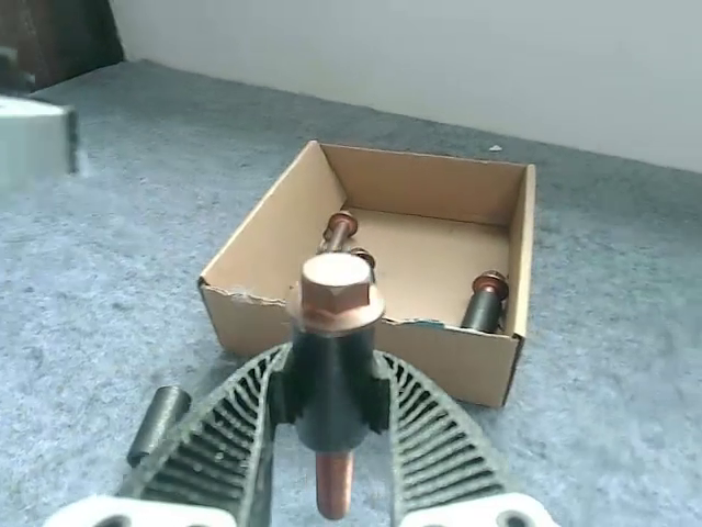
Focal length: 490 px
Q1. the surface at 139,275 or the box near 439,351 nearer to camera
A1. the box near 439,351

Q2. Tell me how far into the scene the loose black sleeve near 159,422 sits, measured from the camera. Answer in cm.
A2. 22.1 cm

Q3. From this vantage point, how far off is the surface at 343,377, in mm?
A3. 101 mm

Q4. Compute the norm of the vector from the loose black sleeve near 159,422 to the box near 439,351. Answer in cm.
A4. 12.8 cm

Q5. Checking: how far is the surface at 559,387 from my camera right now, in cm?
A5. 24.3 cm

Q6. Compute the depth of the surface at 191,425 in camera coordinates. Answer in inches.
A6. 3.5 in

